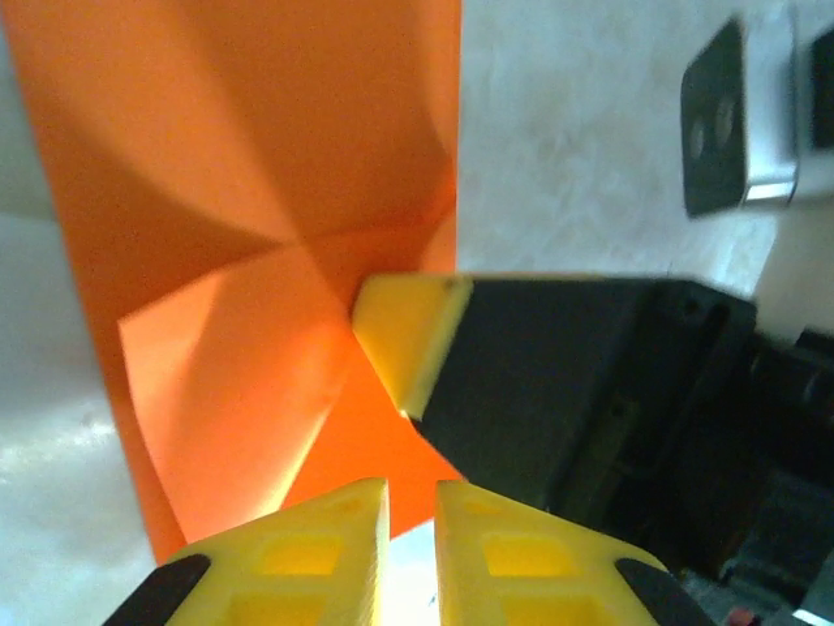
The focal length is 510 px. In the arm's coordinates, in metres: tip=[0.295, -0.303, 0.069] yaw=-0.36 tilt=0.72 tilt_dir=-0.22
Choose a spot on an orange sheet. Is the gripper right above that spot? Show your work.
Orange sheet: at (248, 157)
Going straight down, the gripper lands at: (276, 395)
Offset right in the image ≈ -0.002 m
Offset up in the image ≈ 0.058 m
Image right, in the arm's axes = (cos(yaw), sin(yaw)) = (cos(-0.36), sin(-0.36)) = (0.936, -0.352)
Image up, in the arm's axes = (-sin(yaw), cos(yaw)) = (0.352, 0.936)
Move = offset right * image right + offset up * image up = -0.002 * (0.936, -0.352) + 0.058 * (0.352, 0.936) = (0.019, 0.055) m
Target = tip + move = (0.295, -0.303) + (0.019, 0.055) = (0.314, -0.248) m
Distance to move = sqrt(0.019^2 + 0.055^2) = 0.058 m
Lined up (within 0.02 m)? 0.058 >= 0.02, so no
